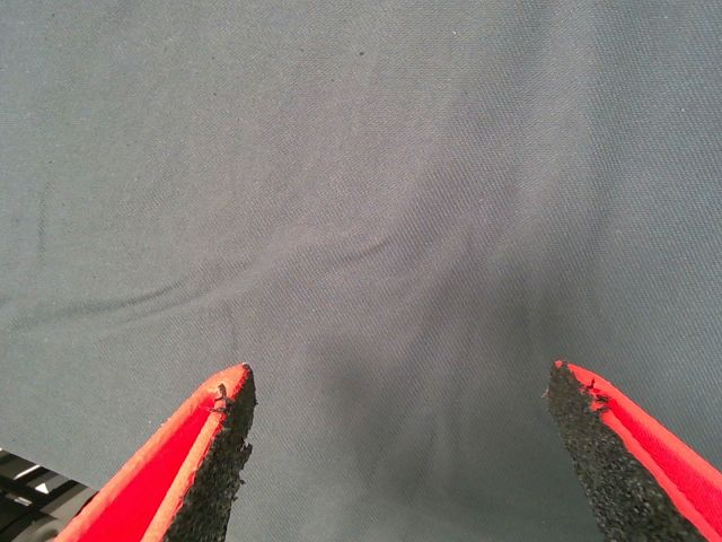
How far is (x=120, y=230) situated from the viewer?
0.15 metres

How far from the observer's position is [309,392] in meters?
0.16

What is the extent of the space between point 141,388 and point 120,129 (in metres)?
0.09

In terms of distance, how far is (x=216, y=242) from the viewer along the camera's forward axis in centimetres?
15.1

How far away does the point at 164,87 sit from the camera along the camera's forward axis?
143mm

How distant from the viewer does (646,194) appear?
13.7 cm

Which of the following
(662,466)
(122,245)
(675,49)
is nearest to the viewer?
(662,466)

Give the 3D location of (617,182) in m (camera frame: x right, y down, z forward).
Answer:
(0.081, -0.031, 0.137)

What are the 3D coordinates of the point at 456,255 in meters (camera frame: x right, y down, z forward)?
(0.031, -0.008, 0.145)

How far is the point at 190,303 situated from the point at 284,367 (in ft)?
0.14

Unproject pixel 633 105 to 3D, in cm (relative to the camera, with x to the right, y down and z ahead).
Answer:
(8.3, -5.4, 13.3)

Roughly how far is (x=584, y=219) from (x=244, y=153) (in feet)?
0.37

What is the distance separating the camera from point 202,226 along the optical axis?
15.1cm

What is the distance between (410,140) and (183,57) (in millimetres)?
79

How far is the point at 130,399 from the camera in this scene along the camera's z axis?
16.5 centimetres

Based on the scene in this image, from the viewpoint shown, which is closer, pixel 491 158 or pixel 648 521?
pixel 648 521

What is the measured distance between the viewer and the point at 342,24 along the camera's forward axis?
136 millimetres

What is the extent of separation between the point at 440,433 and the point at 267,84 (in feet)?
0.44

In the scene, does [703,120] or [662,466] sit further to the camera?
[703,120]

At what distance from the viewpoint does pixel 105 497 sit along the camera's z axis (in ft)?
0.20

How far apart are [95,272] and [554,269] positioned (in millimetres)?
162

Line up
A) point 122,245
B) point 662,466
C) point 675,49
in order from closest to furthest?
point 662,466 → point 675,49 → point 122,245
